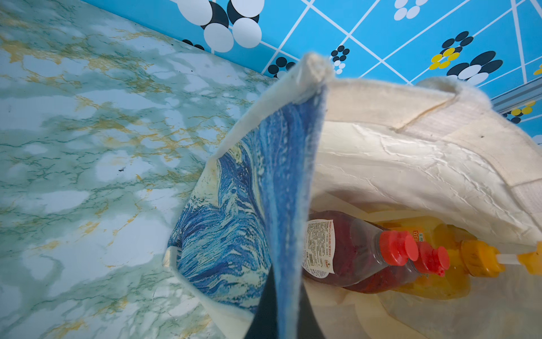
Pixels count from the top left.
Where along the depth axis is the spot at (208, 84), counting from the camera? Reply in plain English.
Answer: It's 36.0 centimetres away.
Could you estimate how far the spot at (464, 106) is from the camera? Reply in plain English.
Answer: Close to 10.2 centimetres.
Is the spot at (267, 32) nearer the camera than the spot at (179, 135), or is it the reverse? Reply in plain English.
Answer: It looks like the spot at (179, 135) is nearer.
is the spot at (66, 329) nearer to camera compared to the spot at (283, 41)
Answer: yes
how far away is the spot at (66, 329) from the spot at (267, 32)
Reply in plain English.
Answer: I get 46.8 centimetres.
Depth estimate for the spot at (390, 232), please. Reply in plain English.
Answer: Its depth is about 19.6 centimetres.
